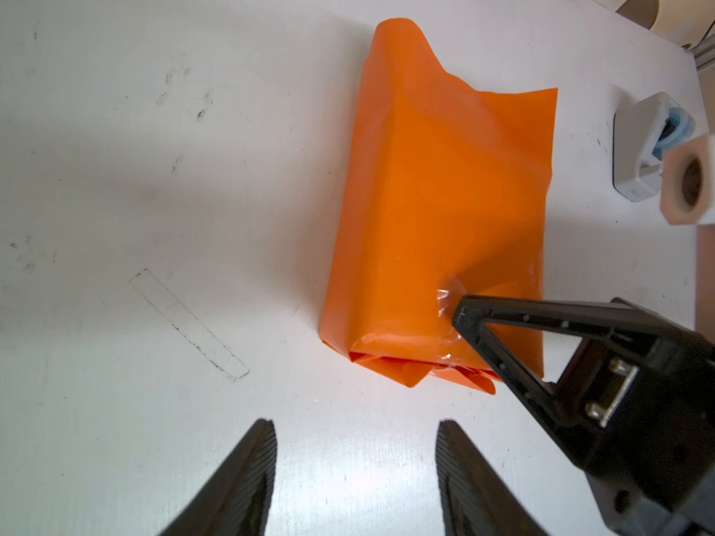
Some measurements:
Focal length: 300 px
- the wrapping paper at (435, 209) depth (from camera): 198 mm
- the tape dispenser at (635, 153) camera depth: 372 mm
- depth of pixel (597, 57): 418 mm
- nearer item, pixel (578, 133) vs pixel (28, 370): Pixel (28, 370)
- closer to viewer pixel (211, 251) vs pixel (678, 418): Pixel (678, 418)
